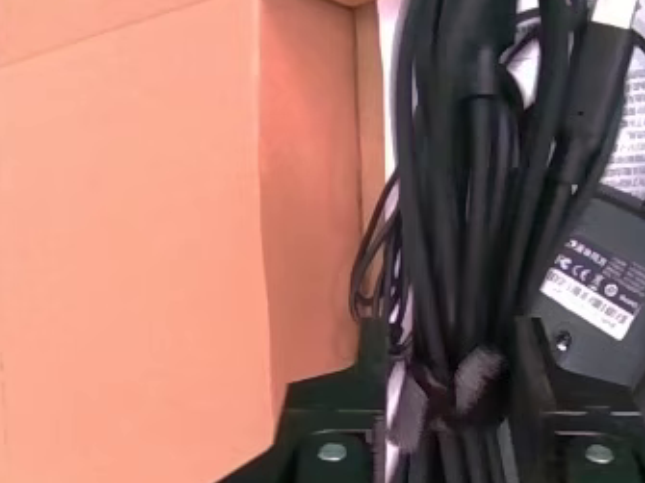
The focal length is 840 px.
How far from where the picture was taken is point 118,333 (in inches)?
14.28

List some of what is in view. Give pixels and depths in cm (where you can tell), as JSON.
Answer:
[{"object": "mouse", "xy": [613, 303], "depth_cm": 22.8}, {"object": "data cable", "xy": [480, 187]}]

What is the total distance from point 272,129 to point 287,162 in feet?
0.043

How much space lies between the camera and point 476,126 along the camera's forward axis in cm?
14.7

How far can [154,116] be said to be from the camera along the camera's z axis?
1.127 feet

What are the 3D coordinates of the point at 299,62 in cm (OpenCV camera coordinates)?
(-0.7, -6.5, 31.8)

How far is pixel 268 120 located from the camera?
0.310m

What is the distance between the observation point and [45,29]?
0.393 metres

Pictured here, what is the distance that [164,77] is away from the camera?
339mm

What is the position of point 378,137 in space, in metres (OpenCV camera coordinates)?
(0.022, -0.039, 0.323)

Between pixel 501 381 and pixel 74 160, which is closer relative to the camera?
pixel 501 381

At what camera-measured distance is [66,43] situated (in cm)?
38.2

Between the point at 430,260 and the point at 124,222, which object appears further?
the point at 124,222

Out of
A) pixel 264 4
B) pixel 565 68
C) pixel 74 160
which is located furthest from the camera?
pixel 74 160

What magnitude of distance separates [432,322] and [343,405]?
30mm

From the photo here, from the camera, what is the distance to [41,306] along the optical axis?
15.76 inches

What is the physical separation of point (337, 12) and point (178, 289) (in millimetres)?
123

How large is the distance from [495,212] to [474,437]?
0.140ft
